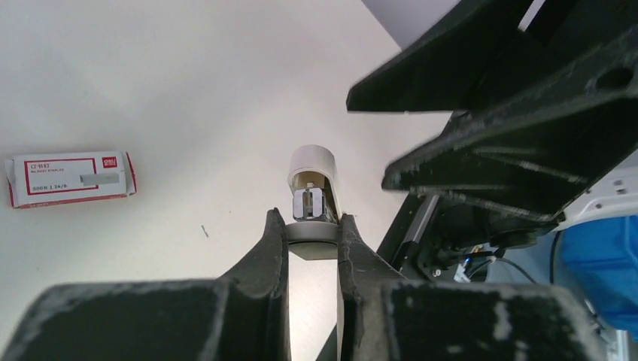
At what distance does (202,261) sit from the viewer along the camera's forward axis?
294 mm

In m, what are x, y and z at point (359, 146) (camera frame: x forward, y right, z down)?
(0.459, 0.053, -0.052)

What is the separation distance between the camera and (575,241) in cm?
64.6

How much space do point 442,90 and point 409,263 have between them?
0.298 m

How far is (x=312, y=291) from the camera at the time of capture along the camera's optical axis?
0.271 feet

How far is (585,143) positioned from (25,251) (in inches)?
13.40

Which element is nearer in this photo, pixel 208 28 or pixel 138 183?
pixel 138 183

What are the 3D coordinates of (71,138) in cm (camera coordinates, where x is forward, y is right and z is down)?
(27.1, -21.1, -3.8)

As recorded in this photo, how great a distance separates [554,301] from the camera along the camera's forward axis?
0.109 feet

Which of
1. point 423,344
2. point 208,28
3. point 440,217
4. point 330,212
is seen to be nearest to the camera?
point 423,344

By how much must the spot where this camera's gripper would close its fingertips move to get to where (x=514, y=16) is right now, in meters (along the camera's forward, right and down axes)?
(0.003, 0.094, -0.096)

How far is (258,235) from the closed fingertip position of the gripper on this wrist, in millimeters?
197

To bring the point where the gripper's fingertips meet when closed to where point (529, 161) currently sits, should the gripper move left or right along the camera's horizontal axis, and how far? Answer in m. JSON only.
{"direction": "right", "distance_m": 0.087}

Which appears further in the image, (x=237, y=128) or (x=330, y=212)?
(x=237, y=128)

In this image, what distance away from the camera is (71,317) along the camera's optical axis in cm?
3.2

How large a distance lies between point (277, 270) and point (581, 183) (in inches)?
4.99

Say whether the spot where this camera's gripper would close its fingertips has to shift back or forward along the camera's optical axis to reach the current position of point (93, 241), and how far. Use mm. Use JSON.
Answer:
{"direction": "forward", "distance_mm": 106}

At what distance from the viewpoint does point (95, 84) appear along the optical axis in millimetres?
296

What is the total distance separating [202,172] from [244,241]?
0.261ft

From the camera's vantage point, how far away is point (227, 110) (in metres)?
0.362

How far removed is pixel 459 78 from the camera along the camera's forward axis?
172 mm

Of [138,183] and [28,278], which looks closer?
[28,278]

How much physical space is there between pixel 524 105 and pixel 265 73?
1.147 feet

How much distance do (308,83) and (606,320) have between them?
77.5cm

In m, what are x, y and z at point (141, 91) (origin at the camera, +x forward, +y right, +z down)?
(0.317, -0.177, -0.090)

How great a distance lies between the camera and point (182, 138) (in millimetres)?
323

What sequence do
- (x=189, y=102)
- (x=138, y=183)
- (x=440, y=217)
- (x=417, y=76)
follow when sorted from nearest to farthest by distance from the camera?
(x=417, y=76)
(x=138, y=183)
(x=189, y=102)
(x=440, y=217)
